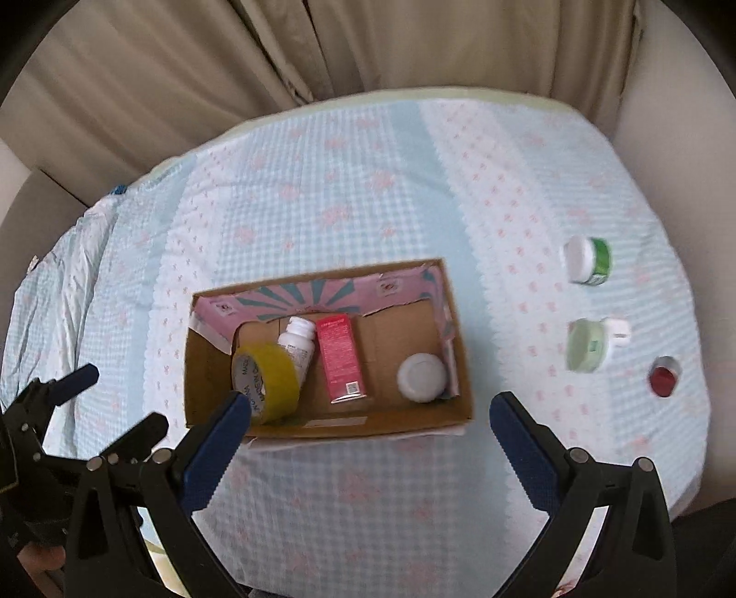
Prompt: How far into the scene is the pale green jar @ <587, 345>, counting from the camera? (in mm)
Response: 269 millimetres.

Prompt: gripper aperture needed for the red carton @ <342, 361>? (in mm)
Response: 45 millimetres.

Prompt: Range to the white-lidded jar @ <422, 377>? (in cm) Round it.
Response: 30 centimetres.

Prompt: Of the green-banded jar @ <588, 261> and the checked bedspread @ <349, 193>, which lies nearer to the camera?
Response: The green-banded jar.

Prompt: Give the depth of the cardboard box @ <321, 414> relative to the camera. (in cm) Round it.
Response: 34 centimetres.

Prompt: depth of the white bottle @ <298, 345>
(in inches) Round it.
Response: 13 inches.

